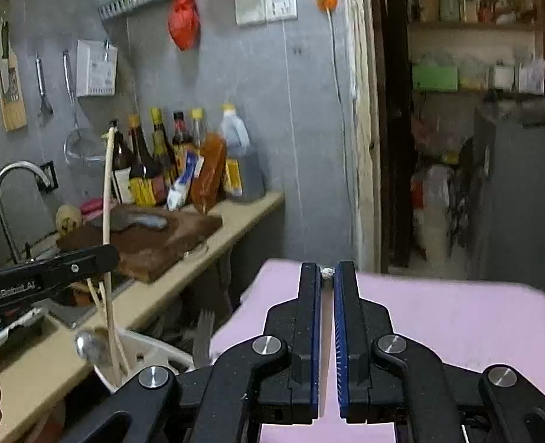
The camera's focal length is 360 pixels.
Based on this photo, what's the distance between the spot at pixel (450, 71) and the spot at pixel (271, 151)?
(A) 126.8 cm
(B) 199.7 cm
(A)
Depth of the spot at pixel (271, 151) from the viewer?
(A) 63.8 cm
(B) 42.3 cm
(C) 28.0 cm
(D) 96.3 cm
(D)
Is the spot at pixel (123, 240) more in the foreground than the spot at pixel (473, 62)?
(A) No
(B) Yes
(B)
